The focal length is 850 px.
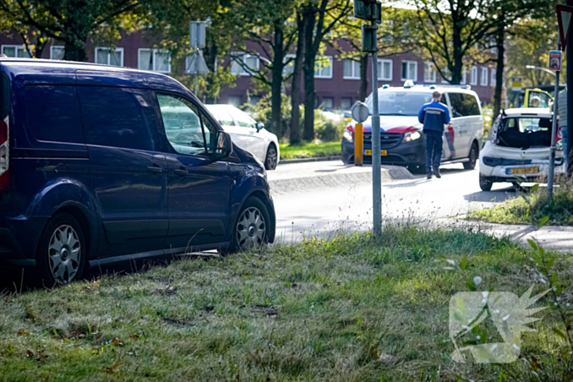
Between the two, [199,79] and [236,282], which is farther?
[199,79]

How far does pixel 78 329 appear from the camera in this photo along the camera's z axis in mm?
5114

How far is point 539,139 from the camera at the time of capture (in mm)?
17112

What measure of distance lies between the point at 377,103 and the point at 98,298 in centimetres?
412

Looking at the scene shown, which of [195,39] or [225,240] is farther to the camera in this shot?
[195,39]

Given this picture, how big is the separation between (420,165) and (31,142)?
14962 millimetres

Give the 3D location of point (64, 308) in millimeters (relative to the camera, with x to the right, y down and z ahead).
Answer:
(-1483, 788, 5696)

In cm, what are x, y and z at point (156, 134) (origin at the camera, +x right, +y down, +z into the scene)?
(-118, -51, 778)

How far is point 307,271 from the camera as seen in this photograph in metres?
7.20

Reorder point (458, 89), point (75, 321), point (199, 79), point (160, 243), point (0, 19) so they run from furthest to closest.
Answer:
point (199, 79) > point (0, 19) > point (458, 89) > point (160, 243) > point (75, 321)

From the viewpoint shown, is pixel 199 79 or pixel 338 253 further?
pixel 199 79

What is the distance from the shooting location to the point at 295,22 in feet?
131

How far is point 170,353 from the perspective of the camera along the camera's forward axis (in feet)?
15.0

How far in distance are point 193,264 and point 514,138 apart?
439 inches

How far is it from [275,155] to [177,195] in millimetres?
13782

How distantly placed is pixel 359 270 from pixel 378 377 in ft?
10.3

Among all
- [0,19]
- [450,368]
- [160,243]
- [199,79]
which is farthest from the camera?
[199,79]

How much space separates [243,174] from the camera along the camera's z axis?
876 cm

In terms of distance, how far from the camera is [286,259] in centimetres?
800

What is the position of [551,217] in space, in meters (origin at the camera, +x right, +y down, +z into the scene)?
(3.70, 0.37, 11.92)

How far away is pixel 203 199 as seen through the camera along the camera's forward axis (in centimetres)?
823

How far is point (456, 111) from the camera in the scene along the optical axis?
22.4m

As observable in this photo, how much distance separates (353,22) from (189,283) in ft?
135
